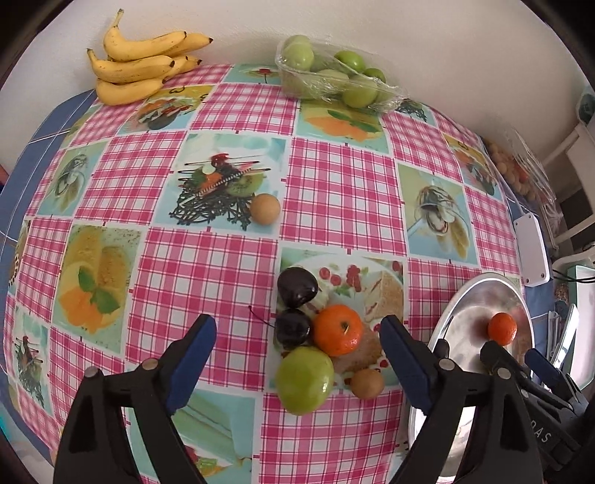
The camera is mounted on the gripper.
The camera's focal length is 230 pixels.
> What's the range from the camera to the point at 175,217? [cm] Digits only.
18.8
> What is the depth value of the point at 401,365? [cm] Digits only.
8.1
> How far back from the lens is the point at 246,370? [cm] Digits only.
15.7
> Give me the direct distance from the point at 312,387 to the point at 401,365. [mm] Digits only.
71
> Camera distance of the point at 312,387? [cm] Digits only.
13.0
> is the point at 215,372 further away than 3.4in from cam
Yes
